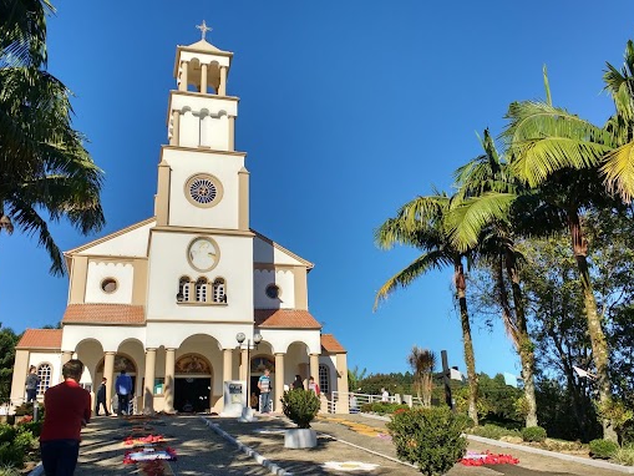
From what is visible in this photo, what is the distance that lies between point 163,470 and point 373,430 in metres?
9.25

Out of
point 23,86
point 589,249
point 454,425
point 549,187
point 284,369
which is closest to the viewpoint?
point 454,425

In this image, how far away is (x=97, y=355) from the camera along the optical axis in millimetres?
28643

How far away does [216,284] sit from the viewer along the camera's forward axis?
28.6 metres

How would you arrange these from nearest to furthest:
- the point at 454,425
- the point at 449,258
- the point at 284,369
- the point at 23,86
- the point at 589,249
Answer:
1. the point at 454,425
2. the point at 23,86
3. the point at 449,258
4. the point at 589,249
5. the point at 284,369

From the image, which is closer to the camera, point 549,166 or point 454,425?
point 454,425

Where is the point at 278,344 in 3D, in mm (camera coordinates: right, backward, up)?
(-1903, -28817, -5235)

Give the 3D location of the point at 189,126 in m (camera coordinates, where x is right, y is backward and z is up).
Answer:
(-6.97, -32.05, 6.11)

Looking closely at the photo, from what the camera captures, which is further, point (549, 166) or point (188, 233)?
point (188, 233)

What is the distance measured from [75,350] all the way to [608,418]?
2212 cm

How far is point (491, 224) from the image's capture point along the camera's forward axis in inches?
752

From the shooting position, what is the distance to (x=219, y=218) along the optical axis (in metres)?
29.7

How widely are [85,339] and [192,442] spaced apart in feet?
46.6

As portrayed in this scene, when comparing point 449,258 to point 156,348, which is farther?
point 156,348

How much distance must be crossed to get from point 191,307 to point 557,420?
19.2 metres

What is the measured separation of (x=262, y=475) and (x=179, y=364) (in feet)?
66.0

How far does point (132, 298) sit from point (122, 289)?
706 mm

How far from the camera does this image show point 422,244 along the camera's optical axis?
72.0 feet

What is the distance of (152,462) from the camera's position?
35.6 ft

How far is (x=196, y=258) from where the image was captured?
28.6m

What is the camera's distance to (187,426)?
18.6 metres

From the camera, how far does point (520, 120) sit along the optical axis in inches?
571

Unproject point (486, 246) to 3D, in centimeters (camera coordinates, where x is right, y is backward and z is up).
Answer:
(575, -2005, -28)
